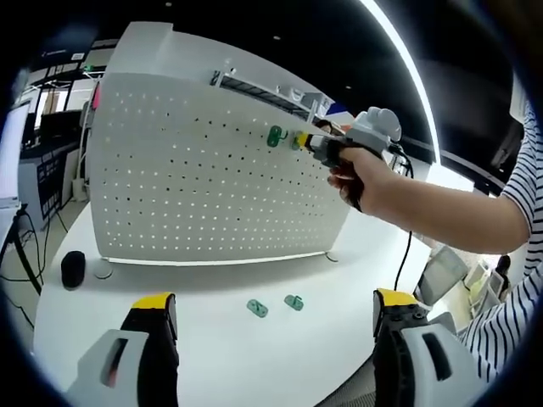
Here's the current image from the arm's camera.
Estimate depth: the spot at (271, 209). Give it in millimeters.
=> 419
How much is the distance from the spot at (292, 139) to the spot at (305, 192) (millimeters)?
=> 142
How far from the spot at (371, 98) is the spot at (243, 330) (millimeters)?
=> 3969
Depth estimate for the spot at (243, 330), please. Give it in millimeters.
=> 267
